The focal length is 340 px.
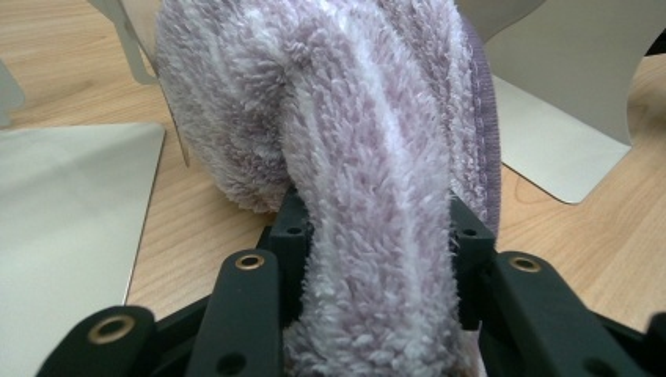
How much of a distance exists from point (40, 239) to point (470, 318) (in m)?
0.165

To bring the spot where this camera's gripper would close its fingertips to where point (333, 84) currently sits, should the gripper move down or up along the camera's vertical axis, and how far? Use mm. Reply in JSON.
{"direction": "up", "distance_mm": 31}

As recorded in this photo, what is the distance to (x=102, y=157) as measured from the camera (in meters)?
0.174

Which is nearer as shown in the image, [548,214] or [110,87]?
[548,214]

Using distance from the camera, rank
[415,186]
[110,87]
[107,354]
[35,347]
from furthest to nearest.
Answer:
[110,87] → [35,347] → [415,186] → [107,354]

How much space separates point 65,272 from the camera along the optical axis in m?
0.131

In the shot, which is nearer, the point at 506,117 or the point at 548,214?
the point at 548,214

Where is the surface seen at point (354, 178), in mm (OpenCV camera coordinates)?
(4, -2, 73)

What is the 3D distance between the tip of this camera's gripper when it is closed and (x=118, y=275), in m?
0.099

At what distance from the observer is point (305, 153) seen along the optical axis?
8.1cm

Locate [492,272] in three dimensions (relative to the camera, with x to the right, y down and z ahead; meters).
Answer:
(0.033, 0.017, 0.071)

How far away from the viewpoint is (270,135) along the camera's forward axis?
3.72 inches

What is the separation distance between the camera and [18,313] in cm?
12.0

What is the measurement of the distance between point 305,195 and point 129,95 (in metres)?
0.186

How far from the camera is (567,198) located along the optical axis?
0.183m

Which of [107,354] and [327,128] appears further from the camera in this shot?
[327,128]

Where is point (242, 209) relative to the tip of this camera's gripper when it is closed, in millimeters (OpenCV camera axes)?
(-52, 2, 46)

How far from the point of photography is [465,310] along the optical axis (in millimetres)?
77

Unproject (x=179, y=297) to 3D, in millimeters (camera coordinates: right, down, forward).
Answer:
(-58, 41, 129)

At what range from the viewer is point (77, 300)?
0.409 ft

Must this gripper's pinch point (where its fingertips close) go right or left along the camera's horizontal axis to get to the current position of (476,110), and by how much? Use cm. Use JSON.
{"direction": "right", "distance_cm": 3.0}

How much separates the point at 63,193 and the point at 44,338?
6.9cm

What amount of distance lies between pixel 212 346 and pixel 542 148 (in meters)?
0.226

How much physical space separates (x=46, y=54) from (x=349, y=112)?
26.8 centimetres

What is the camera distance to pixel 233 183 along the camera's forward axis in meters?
0.117

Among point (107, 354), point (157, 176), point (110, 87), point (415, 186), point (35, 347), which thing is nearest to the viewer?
point (107, 354)

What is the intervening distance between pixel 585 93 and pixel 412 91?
225 millimetres
